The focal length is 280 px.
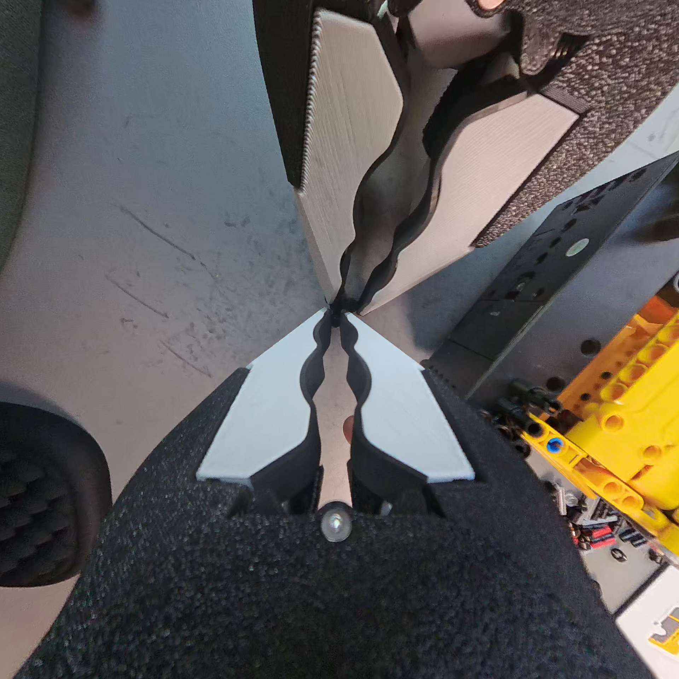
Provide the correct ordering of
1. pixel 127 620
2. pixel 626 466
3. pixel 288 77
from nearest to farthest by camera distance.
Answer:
pixel 127 620, pixel 288 77, pixel 626 466

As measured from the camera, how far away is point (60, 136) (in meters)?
0.137

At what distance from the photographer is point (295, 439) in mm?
71

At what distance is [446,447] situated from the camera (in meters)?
0.069

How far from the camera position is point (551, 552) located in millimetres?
51

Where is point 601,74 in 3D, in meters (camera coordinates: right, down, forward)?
(0.056, -0.057, 0.061)

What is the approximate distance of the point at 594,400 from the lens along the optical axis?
0.095 metres

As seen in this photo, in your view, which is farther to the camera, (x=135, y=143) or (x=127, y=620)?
(x=135, y=143)

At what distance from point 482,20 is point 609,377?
0.119 m

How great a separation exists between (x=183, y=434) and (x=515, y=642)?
7.4 centimetres

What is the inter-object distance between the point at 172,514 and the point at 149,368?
0.138 metres

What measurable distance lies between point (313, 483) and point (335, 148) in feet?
0.603

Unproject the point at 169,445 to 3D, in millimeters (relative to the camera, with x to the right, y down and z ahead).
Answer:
(-42, 26, 70)

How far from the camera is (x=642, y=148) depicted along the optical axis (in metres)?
0.142

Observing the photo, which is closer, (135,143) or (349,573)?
(349,573)

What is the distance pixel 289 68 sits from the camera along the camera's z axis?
0.226 ft

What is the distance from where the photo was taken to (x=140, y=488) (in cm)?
6.1

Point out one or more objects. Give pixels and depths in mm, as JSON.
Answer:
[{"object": "white booklet", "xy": [654, 617], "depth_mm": 220}]
